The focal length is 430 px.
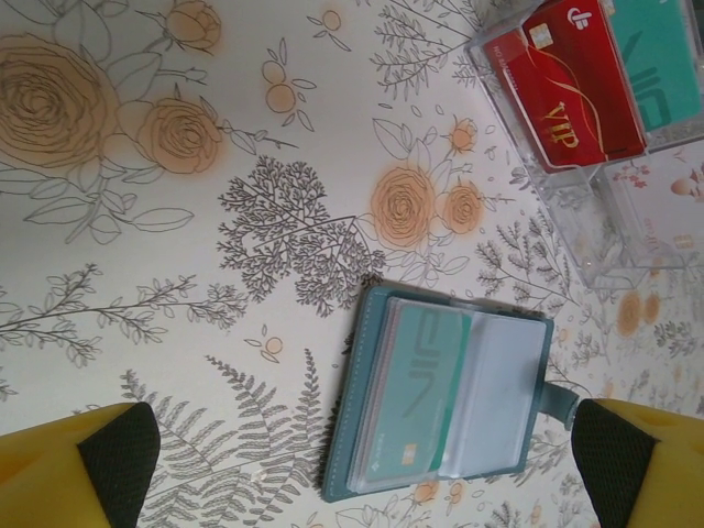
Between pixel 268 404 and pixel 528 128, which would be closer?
pixel 268 404

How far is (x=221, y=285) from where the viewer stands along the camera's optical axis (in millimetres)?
168

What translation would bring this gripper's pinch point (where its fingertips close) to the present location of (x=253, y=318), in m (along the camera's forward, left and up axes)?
(0.083, 0.044, 0.012)

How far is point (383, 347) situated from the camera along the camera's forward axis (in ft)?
0.66

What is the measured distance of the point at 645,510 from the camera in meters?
0.07

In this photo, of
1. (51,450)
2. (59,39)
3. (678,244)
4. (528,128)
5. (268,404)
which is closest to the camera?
(51,450)

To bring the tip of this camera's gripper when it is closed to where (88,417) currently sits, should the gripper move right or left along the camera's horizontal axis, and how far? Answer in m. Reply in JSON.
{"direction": "left", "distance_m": 0.054}

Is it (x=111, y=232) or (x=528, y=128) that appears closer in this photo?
(x=111, y=232)

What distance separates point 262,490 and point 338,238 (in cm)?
11.6

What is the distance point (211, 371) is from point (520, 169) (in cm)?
20.6

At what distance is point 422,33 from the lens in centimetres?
20.7

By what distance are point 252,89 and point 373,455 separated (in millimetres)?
172

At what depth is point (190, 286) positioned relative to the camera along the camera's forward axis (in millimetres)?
162

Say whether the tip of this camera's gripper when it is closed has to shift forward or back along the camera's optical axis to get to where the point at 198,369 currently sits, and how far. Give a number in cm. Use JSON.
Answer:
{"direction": "forward", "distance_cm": 7.3}

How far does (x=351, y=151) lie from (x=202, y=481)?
0.15 meters

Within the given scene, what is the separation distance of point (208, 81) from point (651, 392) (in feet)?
1.49

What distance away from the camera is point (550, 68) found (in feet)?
0.71

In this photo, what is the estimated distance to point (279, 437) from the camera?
19.0 cm

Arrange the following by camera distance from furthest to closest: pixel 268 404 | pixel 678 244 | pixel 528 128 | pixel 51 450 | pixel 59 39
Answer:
1. pixel 678 244
2. pixel 528 128
3. pixel 268 404
4. pixel 59 39
5. pixel 51 450

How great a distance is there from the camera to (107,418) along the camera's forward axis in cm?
8.1

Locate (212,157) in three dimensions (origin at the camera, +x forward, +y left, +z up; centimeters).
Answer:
(16.1, 5.4, 4.0)

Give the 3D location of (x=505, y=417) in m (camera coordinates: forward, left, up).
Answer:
(0.264, -0.093, -0.095)

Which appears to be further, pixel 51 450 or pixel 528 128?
pixel 528 128

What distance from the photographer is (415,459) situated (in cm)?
22.3

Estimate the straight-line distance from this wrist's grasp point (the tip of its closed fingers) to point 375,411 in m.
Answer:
0.12

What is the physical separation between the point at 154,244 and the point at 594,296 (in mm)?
306

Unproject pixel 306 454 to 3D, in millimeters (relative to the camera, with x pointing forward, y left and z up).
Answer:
(198, 23, -88)
